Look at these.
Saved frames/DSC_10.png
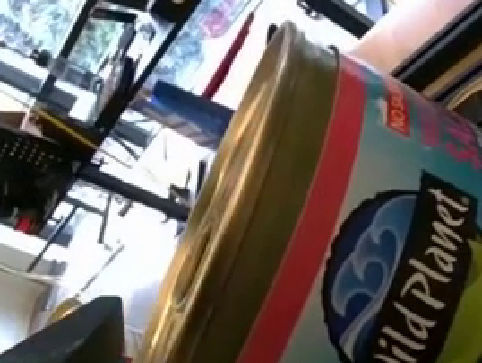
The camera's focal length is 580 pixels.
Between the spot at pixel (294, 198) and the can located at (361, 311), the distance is 0.6 inches.
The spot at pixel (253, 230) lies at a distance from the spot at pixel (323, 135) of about 0.6 inches.
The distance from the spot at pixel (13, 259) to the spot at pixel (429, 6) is 151.9 inches.
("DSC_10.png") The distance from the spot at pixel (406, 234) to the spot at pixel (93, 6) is 92.3 inches.
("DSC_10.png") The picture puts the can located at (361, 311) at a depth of 2.8 inches.
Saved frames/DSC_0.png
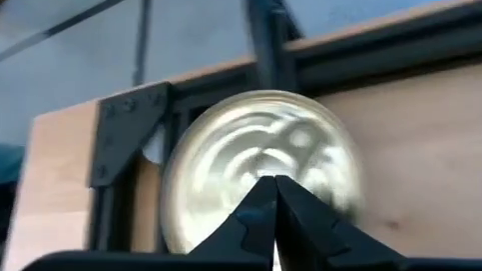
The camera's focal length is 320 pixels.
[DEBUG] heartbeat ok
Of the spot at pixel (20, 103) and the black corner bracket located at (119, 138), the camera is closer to the black corner bracket located at (119, 138).
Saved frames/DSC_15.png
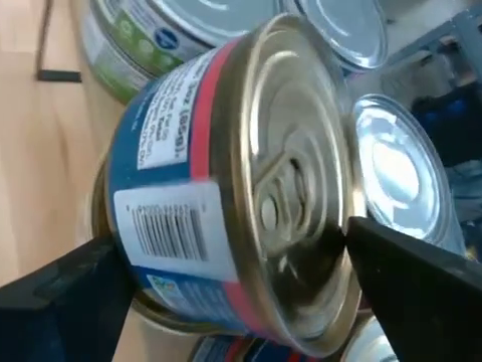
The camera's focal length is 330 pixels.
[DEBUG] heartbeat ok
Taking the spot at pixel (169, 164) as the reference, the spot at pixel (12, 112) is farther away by 7.4 inches.
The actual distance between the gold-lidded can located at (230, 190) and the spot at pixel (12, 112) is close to 11.1 inches.
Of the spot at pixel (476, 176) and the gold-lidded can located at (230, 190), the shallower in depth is the gold-lidded can located at (230, 190).
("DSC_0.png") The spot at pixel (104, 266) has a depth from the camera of 1.3 inches.
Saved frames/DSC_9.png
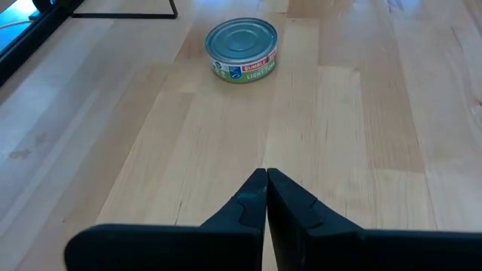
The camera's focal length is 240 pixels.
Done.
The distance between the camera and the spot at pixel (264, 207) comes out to 2.7 inches.
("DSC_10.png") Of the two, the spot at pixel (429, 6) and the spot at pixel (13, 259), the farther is the spot at pixel (13, 259).
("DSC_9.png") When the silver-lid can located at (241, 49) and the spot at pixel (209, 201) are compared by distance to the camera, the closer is the spot at pixel (209, 201).
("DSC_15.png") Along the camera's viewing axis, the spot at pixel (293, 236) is 3.5 inches out.
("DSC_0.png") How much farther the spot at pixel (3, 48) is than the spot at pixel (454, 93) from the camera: 76.9 inches.
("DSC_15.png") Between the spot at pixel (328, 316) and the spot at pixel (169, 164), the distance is 2.6 inches.
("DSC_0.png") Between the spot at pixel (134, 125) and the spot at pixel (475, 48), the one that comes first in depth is the spot at pixel (475, 48).
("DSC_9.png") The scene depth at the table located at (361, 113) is 9.4 inches.
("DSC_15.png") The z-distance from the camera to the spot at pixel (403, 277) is 3.2 inches.
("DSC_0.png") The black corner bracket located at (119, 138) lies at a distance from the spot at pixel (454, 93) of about 7.2 inches.
